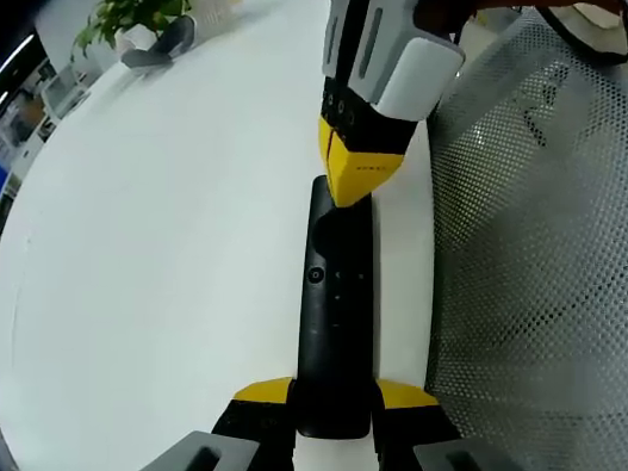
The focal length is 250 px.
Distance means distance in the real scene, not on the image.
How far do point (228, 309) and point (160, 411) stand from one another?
0.095m

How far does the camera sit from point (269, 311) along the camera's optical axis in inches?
5.53

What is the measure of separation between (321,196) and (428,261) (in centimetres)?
7.5

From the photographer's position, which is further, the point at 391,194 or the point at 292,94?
the point at 292,94

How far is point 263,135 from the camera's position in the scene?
20.5cm

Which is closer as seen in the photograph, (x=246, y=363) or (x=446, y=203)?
(x=246, y=363)

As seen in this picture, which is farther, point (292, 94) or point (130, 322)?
point (292, 94)

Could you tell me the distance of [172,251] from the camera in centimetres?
16.6

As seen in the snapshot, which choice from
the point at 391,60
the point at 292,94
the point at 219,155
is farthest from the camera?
the point at 292,94

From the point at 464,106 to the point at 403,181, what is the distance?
0.094 metres

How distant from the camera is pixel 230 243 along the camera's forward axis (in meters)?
0.162

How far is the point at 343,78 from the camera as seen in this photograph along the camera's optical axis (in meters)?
0.095

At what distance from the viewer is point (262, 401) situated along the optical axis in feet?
0.259

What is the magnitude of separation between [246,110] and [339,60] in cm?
16.4

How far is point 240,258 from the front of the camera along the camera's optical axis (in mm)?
157

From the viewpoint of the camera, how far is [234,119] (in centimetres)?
22.1

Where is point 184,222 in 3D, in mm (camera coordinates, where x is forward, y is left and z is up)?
(175, 100, 11)

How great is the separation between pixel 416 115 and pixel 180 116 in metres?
0.278

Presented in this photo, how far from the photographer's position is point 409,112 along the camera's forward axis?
6.9 cm

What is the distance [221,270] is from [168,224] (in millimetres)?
67

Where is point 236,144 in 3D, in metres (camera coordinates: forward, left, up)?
(0.204, 0.069, 0.079)

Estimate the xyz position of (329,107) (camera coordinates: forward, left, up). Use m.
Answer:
(0.106, -0.006, 0.059)

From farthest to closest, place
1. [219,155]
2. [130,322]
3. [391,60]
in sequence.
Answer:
[219,155], [130,322], [391,60]
